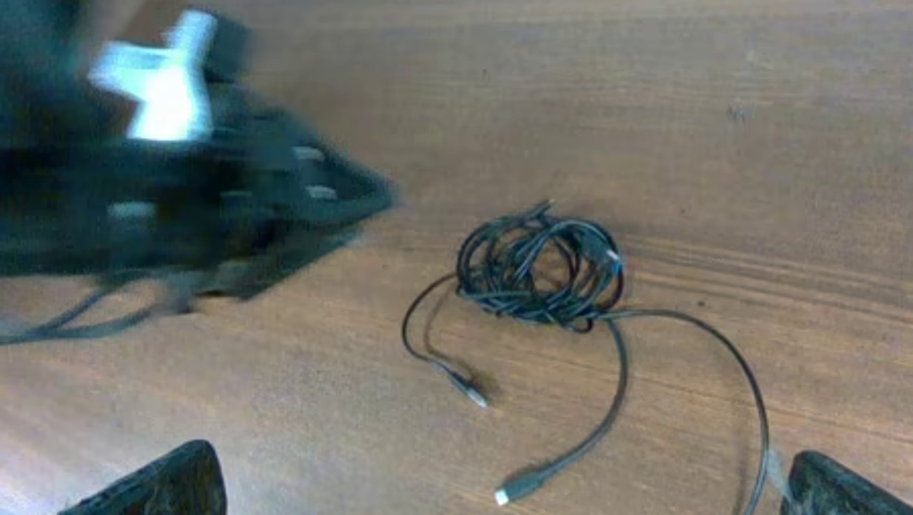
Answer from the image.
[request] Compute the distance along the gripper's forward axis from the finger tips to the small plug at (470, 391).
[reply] 302mm
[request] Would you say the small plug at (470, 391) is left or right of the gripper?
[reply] Left
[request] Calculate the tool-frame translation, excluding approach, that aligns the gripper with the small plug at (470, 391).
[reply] 27mm to the left, 215mm down
